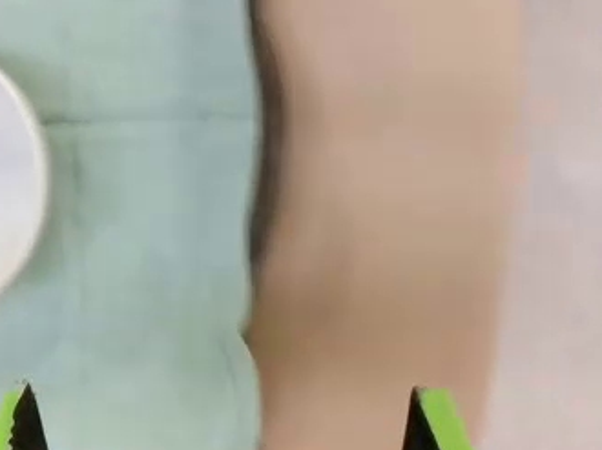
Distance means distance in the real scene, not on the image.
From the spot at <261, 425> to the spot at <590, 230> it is 107 cm.
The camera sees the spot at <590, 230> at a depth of 120 cm.
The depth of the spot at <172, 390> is 29 cm.
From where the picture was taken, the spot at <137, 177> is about 28 cm away.
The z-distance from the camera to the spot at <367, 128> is 29 cm.
